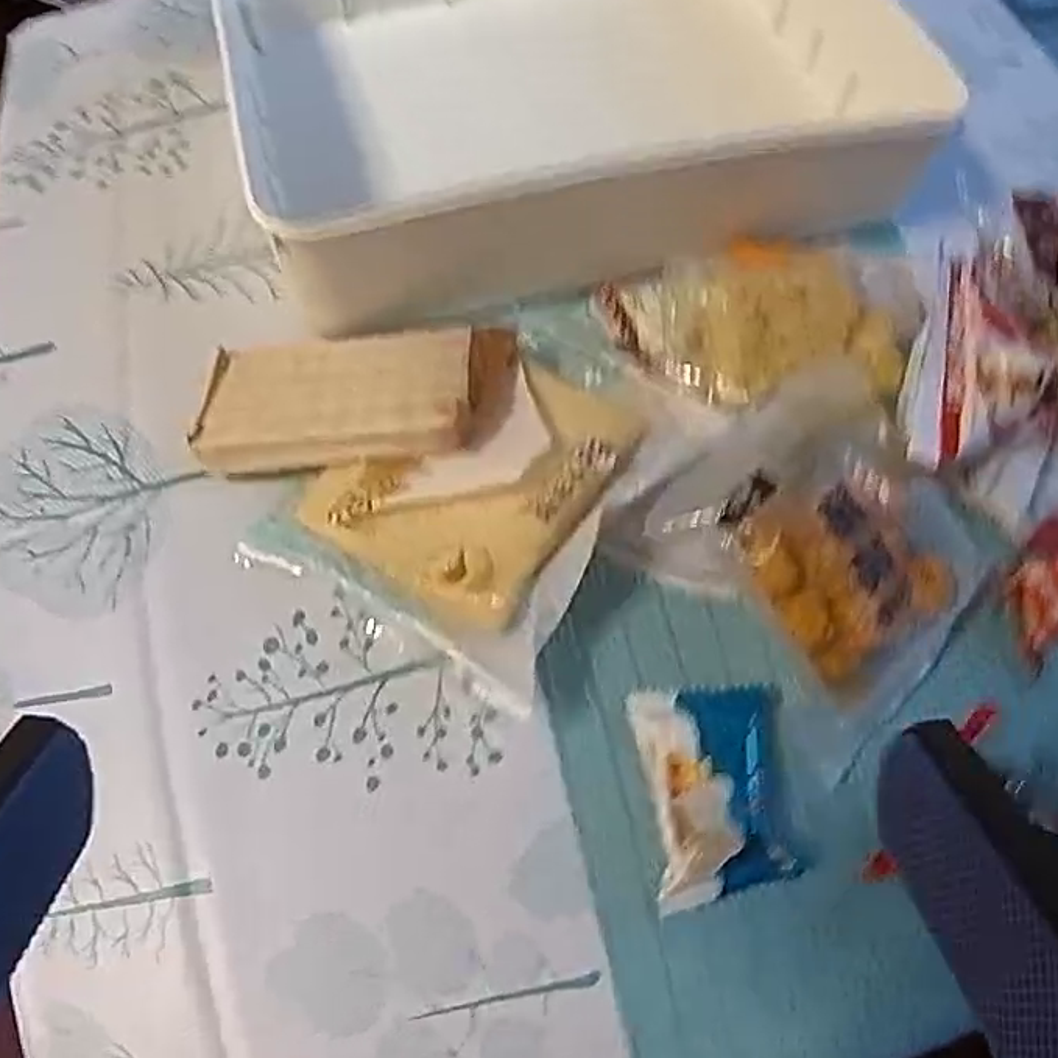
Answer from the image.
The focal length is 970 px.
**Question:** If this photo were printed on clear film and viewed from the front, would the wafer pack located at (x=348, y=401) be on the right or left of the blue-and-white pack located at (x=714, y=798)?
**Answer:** left

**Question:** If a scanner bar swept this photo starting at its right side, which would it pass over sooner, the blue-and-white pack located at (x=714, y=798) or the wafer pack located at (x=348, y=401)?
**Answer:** the blue-and-white pack

